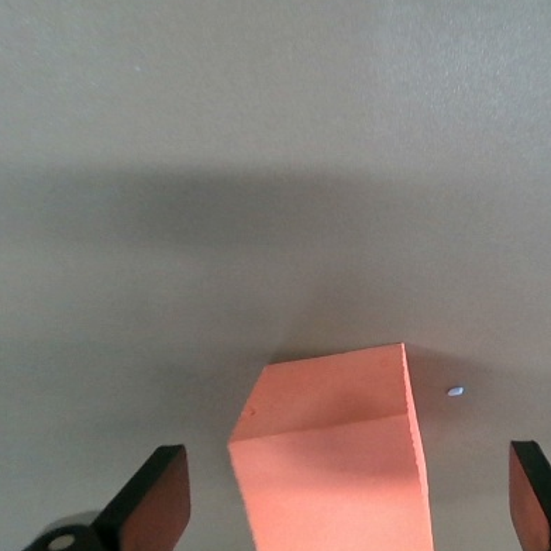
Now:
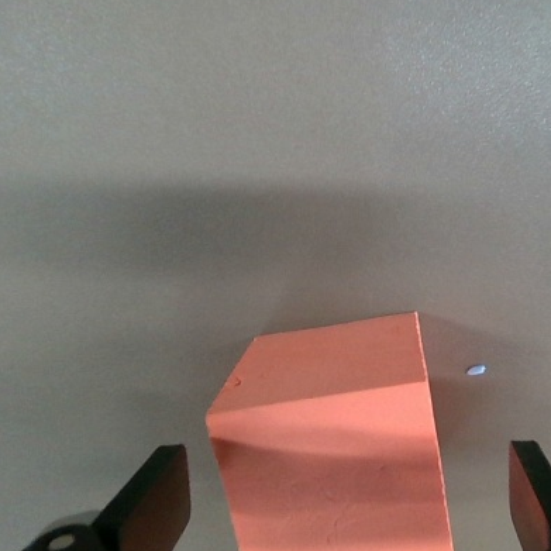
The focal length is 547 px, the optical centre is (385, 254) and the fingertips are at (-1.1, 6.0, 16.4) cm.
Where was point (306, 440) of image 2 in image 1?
[310, 462]
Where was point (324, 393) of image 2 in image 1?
[324, 424]
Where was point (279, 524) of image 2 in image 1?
[289, 529]
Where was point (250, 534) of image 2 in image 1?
[265, 537]
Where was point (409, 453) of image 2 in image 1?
[396, 470]
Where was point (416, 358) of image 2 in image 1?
[401, 390]
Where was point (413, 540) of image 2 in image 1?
[399, 539]
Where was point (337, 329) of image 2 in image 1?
[335, 359]
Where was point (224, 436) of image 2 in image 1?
[243, 459]
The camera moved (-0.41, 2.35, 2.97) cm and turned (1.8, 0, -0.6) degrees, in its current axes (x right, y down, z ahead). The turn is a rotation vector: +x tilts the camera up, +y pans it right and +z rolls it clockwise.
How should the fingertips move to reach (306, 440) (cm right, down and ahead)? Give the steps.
In image 1: (310, 462)
Lens distortion: small
Without the rotation = (310, 462) rotated by (-1.8, 0, 0.6) degrees = (307, 481)
Shift in y = 481 − 440 = 41 px
Pixels from centre = 481 − 254 = 227 px
Depth = (focal length × move down − pixels from centre × move ahead) ÷ shift = (547 × 2.35 − 227 × 2.97) ÷ 41 = (1285.45 − 674.19) ÷ 41 = 611.26 ÷ 41 = 14.9 cm
Right of the camera = (x − centre x) × depth ÷ focal length = (306 − 385) × 14.9 ÷ 547 = -2.2 cm
Down from the camera = (y − centre y) × depth ÷ focal length = (440 − 254) × 14.9 ÷ 547 = 5.1 cm
From the fingertips = (right, down, depth) − fingertips = (-2.2, 5.1, 14.9) − (-1.1, 6.0, 16.4) = (-1.1, -0.9, -1.5) cm
Between the fingers? maybe
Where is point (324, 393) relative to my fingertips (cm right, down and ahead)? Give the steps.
In image 1: (324, 424)
Lens distortion: small
Without the rotation = (324, 424) rotated by (-1.8, 0, 0.6) degrees = (321, 442)
Shift in y = 442 − 393 = 49 px
Pixels from centre = 442 − 254 = 188 px
Depth = (focal length × move down − pixels from centre × move ahead) ÷ shift = (547 × 2.35 − 188 × 2.97) ÷ 49 = (1285.45 − 558.36) ÷ 49 = 727.09 ÷ 49 = 14.8 cm
Right of the camera = (x − centre x) × depth ÷ focal length = (324 − 385) × 14.8 ÷ 547 = -1.7 cm
Down from the camera = (y − centre y) × depth ÷ focal length = (393 − 254) × 14.8 ÷ 547 = 3.8 cm
From the fingertips = (right, down, depth) − fingertips = (-1.7, 3.8, 14.8) − (-1.1, 6.0, 16.4) = (-0.6, -2.2, -1.6) cm
Between the fingers? no
